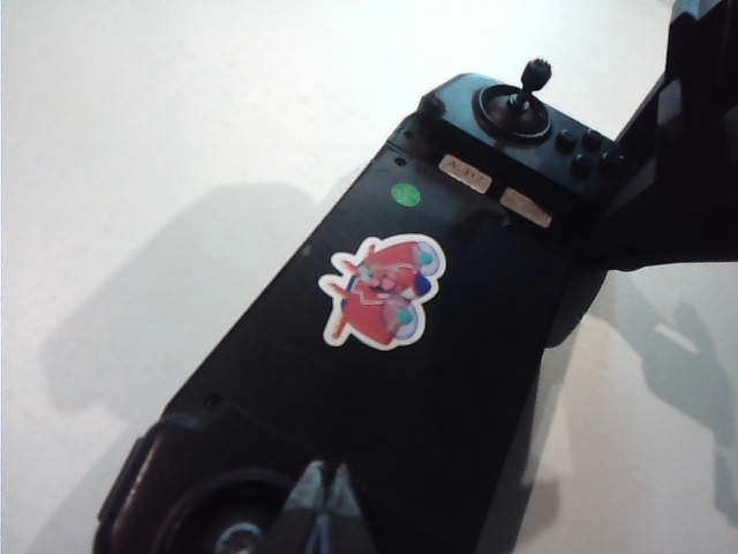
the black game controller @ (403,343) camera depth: 14 cm
